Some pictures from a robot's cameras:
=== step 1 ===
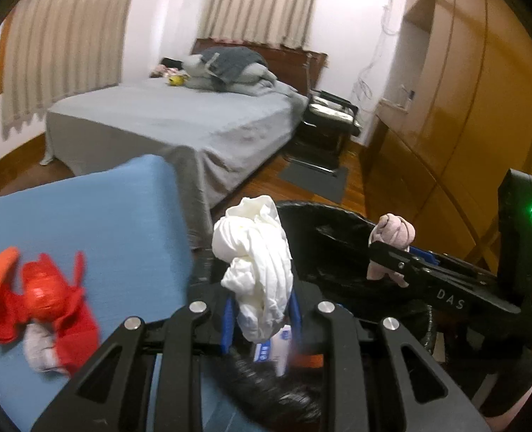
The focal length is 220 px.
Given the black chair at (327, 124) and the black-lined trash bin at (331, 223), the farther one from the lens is the black chair.
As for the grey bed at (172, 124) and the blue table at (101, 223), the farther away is the grey bed.
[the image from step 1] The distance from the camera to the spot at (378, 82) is 181.7 centimeters.
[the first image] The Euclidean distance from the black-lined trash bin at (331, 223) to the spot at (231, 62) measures 151.6 centimeters.
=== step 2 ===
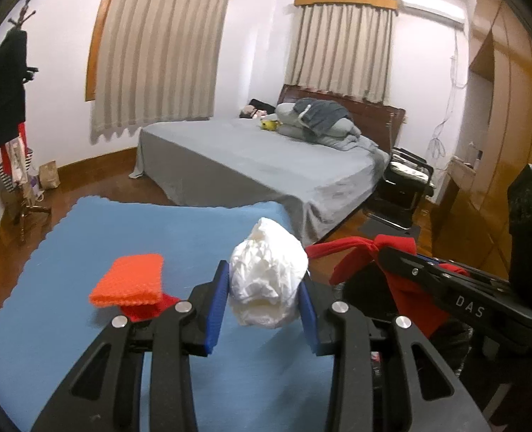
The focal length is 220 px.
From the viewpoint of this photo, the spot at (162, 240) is 39.5 centimeters away.
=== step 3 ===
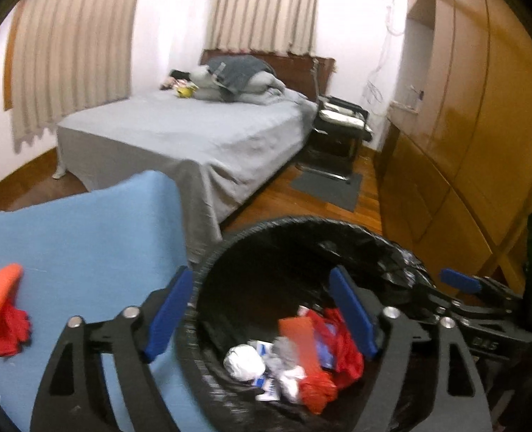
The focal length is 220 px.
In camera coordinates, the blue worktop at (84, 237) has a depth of 24.2 centimeters.
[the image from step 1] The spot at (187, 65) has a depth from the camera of 142.9 centimeters.
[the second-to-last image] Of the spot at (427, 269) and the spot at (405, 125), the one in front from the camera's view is the spot at (427, 269).
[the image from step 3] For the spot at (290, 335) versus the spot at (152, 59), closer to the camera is the spot at (290, 335).
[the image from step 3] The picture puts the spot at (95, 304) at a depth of 17.4 centimeters.
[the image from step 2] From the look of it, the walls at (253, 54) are 265.8 centimeters from the camera.
